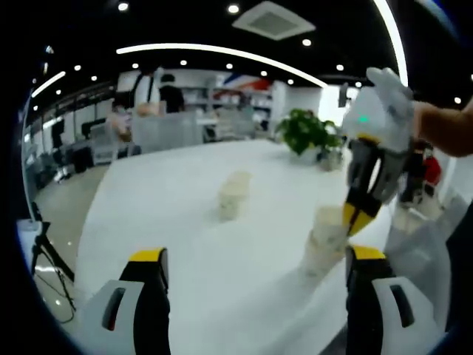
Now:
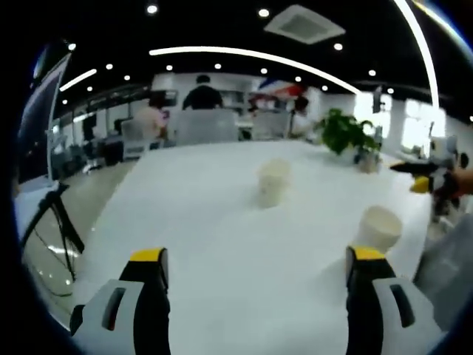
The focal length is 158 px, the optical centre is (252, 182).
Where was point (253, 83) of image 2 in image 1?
[218, 79]
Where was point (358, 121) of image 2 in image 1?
[320, 121]
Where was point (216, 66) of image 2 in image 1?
[181, 62]
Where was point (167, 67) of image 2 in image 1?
[133, 65]
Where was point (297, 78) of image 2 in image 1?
[263, 73]
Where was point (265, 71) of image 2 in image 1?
[231, 66]
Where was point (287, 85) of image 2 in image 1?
[253, 79]
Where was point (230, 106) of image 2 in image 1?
[195, 103]
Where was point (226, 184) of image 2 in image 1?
[192, 196]
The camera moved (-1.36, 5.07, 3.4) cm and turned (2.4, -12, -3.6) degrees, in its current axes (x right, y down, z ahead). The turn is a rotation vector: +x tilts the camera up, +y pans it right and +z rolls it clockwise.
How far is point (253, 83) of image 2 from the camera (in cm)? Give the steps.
Match in image 1: (218, 79)
Lens distortion: too large to triangulate
Depth by eye ≈ 474.4 cm
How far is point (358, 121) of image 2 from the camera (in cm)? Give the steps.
Match in image 1: (320, 121)
Lens distortion: too large to triangulate
Depth by eye ≈ 66.8 cm
